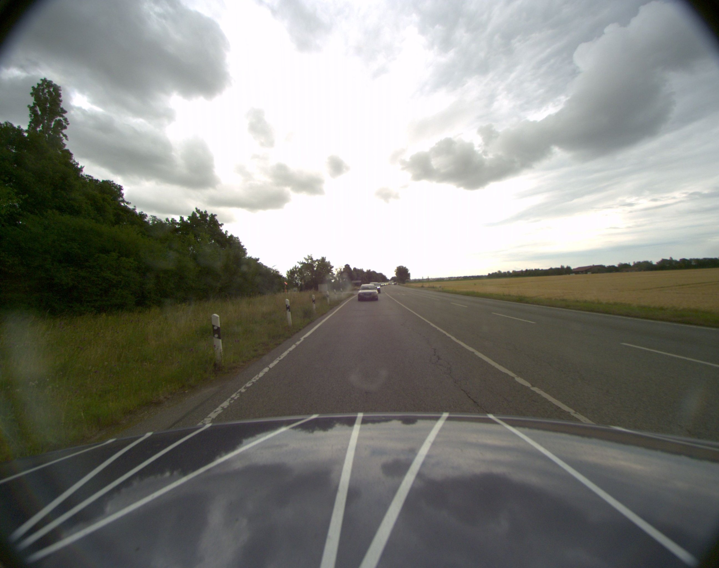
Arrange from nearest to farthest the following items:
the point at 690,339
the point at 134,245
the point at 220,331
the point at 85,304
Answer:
1. the point at 690,339
2. the point at 220,331
3. the point at 85,304
4. the point at 134,245

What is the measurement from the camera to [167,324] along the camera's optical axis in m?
9.31

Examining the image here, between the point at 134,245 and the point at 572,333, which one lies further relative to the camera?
the point at 134,245

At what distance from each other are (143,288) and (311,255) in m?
50.2

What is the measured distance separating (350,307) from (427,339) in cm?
1049

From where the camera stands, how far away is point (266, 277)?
3246 cm

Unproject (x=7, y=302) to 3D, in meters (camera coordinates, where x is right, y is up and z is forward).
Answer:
(-13.94, -0.61, 9.95)

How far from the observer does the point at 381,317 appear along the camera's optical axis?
12.0 m

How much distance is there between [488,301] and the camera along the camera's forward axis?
63.3ft

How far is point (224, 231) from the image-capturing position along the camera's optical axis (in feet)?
114

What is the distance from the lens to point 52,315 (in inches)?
448

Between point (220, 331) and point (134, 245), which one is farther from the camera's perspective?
point (134, 245)

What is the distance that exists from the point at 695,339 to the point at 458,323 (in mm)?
5804

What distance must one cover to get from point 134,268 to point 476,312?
18.6 meters

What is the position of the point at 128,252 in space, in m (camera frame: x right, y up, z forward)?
(-12.86, 1.88, 13.98)

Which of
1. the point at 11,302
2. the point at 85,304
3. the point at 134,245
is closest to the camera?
the point at 11,302

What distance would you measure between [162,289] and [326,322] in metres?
11.2

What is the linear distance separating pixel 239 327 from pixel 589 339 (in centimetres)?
1099

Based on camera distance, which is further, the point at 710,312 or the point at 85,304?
the point at 85,304

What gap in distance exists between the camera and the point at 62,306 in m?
11.5

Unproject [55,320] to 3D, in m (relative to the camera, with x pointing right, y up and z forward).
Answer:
(-13.76, -1.50, 11.39)

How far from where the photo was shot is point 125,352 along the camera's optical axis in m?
6.12

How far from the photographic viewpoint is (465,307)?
49.3 feet
